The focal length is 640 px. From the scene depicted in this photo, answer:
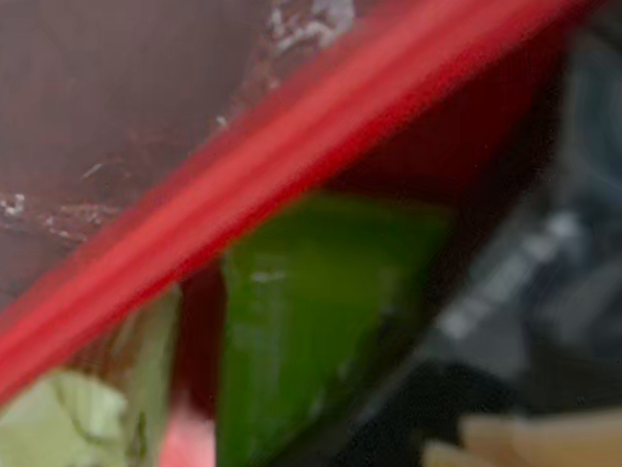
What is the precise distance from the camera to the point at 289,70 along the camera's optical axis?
9.9 centimetres

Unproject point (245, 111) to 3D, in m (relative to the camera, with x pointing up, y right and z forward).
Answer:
(0.017, -0.010, 0.101)

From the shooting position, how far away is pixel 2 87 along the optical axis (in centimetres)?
10.1

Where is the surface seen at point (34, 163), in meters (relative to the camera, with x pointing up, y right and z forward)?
(0.011, -0.047, 0.105)

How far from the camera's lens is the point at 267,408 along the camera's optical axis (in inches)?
3.72

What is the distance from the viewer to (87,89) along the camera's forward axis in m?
0.101

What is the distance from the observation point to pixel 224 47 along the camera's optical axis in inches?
3.86

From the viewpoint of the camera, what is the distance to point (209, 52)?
3.87 inches

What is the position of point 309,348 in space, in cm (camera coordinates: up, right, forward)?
(-1.4, -0.1, 9.2)

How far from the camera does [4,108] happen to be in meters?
0.103

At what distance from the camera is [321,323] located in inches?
3.56

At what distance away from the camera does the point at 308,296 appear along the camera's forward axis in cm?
9.0
